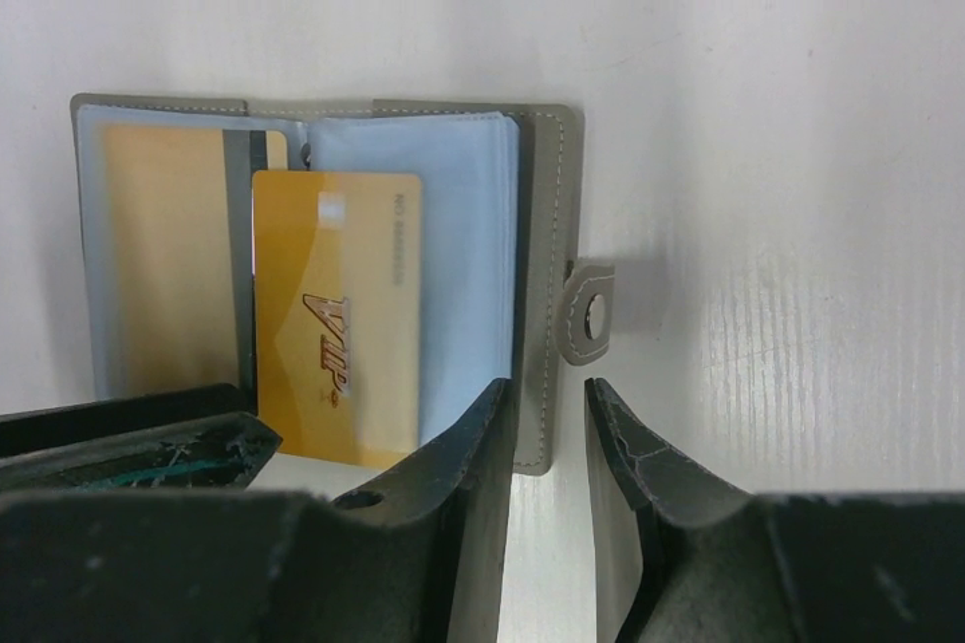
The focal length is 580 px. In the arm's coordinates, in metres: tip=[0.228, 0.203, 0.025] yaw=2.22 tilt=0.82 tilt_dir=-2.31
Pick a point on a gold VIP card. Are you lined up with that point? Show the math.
Gold VIP card: at (337, 220)
Going straight down, the gripper lands at: (558, 378)
Offset right in the picture ≈ -0.060 m
Offset up in the picture ≈ 0.044 m
Picture right, in the arm's axes = (cos(yaw), sin(yaw)) = (cos(2.22), sin(2.22)) = (-0.605, 0.797)
Picture up, in the arm's axes = (-sin(yaw), cos(yaw)) = (-0.797, -0.605)
Move = offset right × picture right + offset up × picture up = -0.060 × (-0.605, 0.797) + 0.044 × (-0.797, -0.605) = (0.001, -0.074) m
New position = tip + move = (0.228, 0.203) + (0.001, -0.074) = (0.229, 0.129) m
Length of the move = √(0.001² + (-0.074)²) = 0.074 m
Lined up (within 0.02 m)? 0.074 ≥ 0.02, so no
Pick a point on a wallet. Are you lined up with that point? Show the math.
Wallet: at (215, 139)
Going straight down, the gripper lands at: (558, 378)
Offset right in the picture ≈ -0.098 m
Offset up in the picture ≈ 0.068 m
Picture right, in the arm's axes = (cos(yaw), sin(yaw)) = (cos(2.22), sin(2.22)) = (-0.605, 0.797)
Picture up, in the arm's axes = (-sin(yaw), cos(yaw)) = (-0.797, -0.605)
Move = offset right × picture right + offset up × picture up = -0.098 × (-0.605, 0.797) + 0.068 × (-0.797, -0.605) = (0.005, -0.119) m
New position = tip + move = (0.228, 0.203) + (0.005, -0.119) = (0.233, 0.084) m
Length of the move = √(0.005² + (-0.119)²) = 0.119 m
Lined up (within 0.02 m)? 0.119 ≥ 0.02, so no
